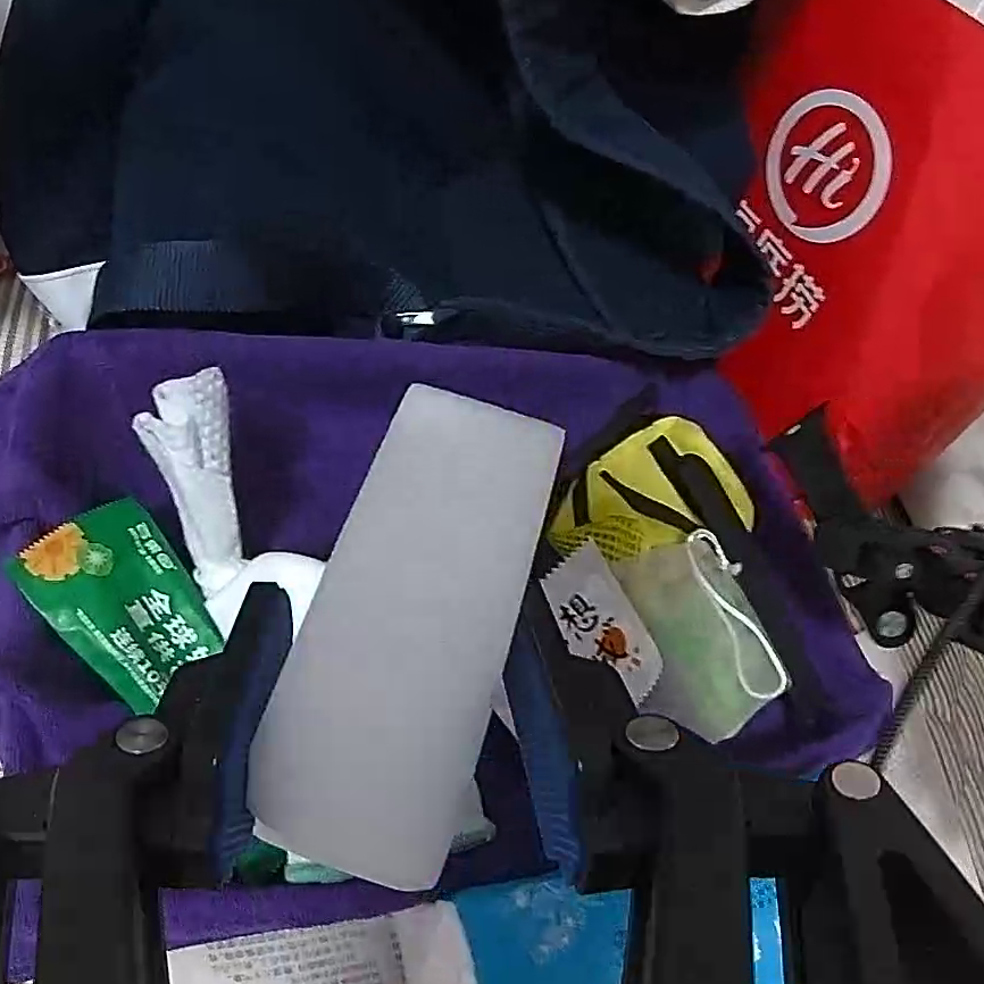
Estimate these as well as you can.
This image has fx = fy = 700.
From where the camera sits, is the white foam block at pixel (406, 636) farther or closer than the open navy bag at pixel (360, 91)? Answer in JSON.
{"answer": "closer"}
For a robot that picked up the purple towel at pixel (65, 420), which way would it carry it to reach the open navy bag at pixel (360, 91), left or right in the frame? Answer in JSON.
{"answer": "right"}
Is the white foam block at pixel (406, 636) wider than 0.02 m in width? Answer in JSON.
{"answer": true}
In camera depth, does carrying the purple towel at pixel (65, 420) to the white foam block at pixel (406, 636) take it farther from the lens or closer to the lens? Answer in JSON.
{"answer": "closer"}
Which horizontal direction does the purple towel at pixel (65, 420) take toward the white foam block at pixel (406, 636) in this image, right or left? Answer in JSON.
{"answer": "right"}
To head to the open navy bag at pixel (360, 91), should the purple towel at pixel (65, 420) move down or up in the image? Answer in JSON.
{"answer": "up"}
